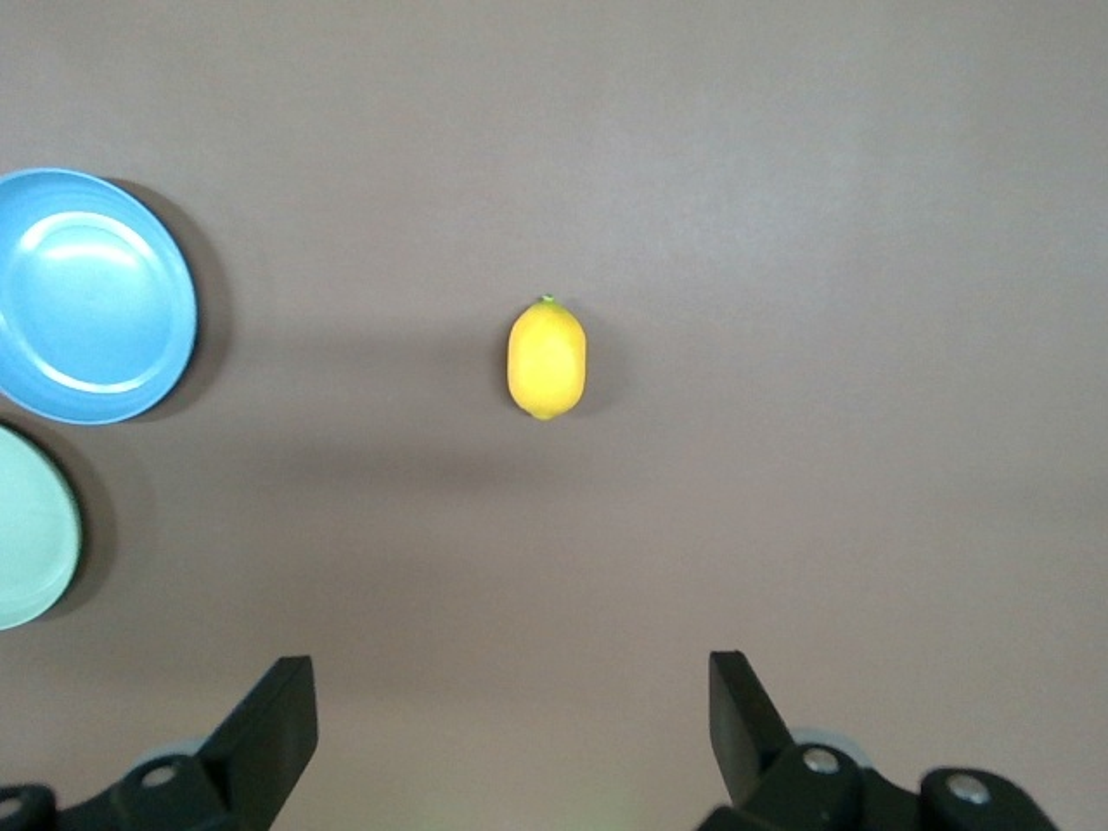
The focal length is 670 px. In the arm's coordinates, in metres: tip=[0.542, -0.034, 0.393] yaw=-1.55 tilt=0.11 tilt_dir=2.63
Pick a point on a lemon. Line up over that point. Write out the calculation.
Lemon: pixel (547, 336)
Spot straight below the gripper: (564, 403)
Offset right in the image ≈ -0.011 m
Offset up in the image ≈ 0.049 m
Image right, in the arm's axes = (cos(yaw), sin(yaw)) = (cos(-1.55), sin(-1.55)) = (0.021, -1.000)
Image up, in the arm's axes = (-sin(yaw), cos(yaw)) = (1.000, 0.021)
Move = offset right × image right + offset up × image up = -0.011 × (0.021, -1.000) + 0.049 × (1.000, 0.021) = (0.049, 0.012) m
Target = tip + move = (0.542, -0.034) + (0.049, 0.012) = (0.591, -0.022) m
Length of the move = √(0.049² + 0.012²) = 0.050 m
Lined up already (within 0.02 m)? 0.050 ≥ 0.02, so no
